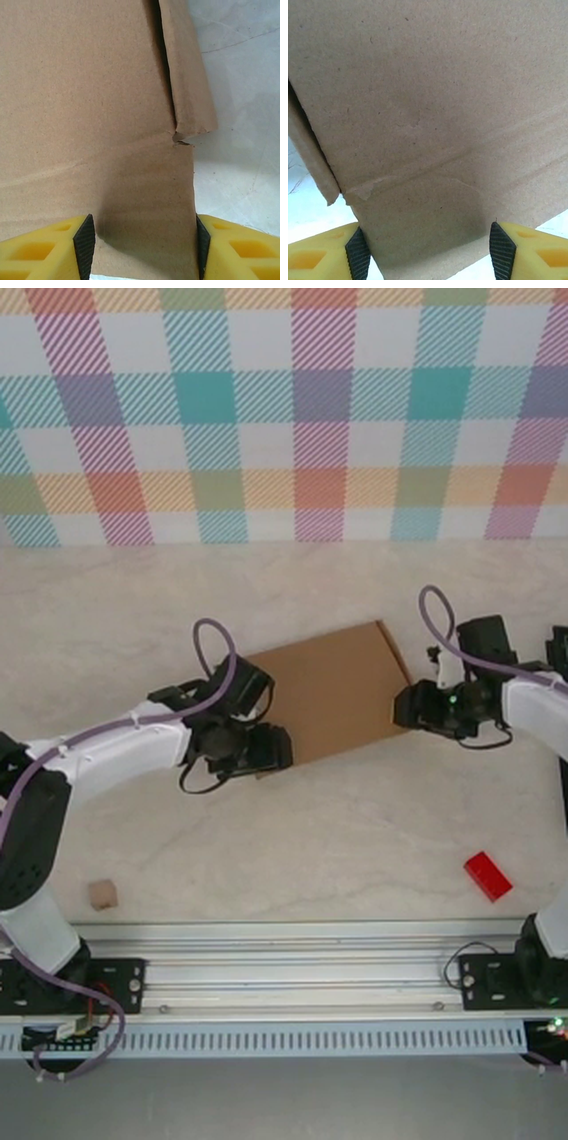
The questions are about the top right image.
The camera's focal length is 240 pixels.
1. Quick one: depth of the box @ (438, 100)? In mm, please. Just the number.
83
2. In the image, to point at the box @ (438, 100), up or down for the end effector?
up
3. Exercise: find the lateral displacement from the fingertips to the box @ (438, 100). In mm, please. Just the number. Count right as positive.
3
